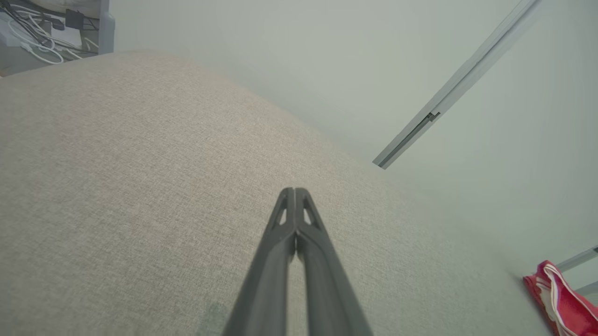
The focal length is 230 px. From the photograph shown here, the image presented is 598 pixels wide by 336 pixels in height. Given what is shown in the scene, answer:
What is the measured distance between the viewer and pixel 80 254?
0.140m

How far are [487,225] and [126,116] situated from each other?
124.3 cm

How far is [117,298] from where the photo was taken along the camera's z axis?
13.6 centimetres

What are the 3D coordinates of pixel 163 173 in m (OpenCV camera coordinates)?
(-0.128, -0.005, 0.209)

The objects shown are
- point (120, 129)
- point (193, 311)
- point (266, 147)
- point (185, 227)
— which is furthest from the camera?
point (266, 147)

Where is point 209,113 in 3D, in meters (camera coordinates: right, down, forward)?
(-0.128, -0.092, 0.316)

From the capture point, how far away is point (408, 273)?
11.15 inches

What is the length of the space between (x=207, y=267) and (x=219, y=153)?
0.440ft

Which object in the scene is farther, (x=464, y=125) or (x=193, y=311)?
(x=464, y=125)

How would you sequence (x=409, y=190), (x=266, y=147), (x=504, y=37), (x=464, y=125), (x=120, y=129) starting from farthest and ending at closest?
(x=464, y=125)
(x=504, y=37)
(x=409, y=190)
(x=266, y=147)
(x=120, y=129)

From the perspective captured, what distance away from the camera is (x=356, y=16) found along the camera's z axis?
604mm

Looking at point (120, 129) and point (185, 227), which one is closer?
point (185, 227)

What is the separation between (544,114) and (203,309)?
3.371ft

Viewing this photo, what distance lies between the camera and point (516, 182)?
32.15 inches

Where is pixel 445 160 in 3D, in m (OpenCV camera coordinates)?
(0.525, -0.066, 0.814)

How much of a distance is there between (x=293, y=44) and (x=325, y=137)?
1.242 ft

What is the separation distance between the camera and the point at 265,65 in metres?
0.701

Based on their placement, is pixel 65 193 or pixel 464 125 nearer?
pixel 65 193

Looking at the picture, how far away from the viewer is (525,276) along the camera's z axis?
20.45 inches

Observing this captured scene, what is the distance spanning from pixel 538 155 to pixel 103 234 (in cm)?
113.8

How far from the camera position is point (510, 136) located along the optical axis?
0.730 m

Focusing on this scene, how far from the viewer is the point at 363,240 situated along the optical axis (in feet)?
0.931

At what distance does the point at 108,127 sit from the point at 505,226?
4.279 feet
